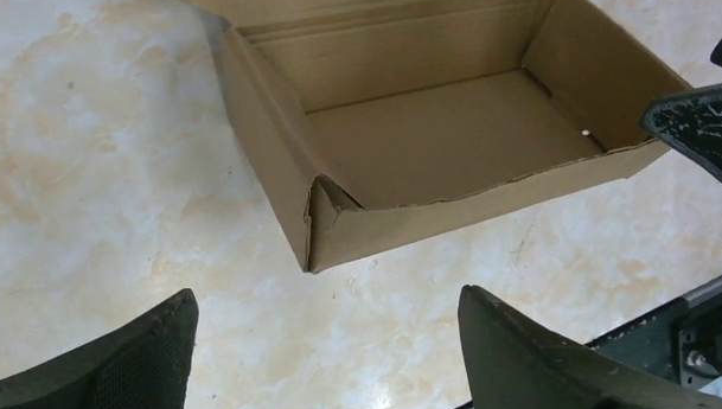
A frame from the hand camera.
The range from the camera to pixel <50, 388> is 7 cm.
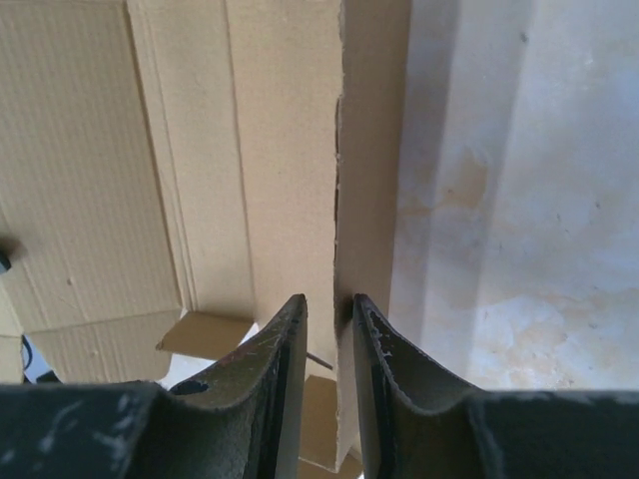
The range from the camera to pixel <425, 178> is 15 cm.
